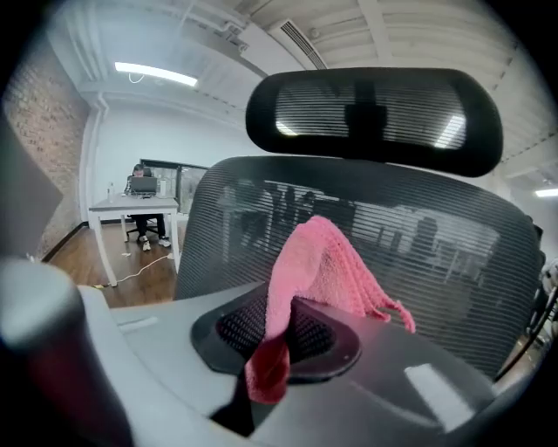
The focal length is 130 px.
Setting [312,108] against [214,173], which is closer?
[312,108]

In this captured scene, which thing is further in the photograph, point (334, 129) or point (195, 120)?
point (195, 120)

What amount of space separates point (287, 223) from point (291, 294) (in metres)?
0.074

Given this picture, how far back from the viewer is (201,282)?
6.27 inches

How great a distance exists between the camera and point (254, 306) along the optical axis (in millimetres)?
76

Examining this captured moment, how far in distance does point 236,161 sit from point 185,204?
349.3cm

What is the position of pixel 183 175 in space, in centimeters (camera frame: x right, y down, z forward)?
(-229.0, -105.3, 261.3)

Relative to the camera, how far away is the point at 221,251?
0.533 feet

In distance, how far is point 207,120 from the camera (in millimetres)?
2454

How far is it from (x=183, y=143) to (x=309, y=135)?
347.1 cm

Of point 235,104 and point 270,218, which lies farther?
point 235,104

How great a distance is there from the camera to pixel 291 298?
3.37 inches

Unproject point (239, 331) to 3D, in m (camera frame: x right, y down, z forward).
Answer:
(-0.025, 0.066, 0.063)

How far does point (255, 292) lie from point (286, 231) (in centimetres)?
7.1

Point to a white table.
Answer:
(132, 207)

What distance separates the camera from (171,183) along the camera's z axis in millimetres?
2456

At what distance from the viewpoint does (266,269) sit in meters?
0.136

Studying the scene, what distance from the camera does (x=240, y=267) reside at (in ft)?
0.485

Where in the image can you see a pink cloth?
(319,262)
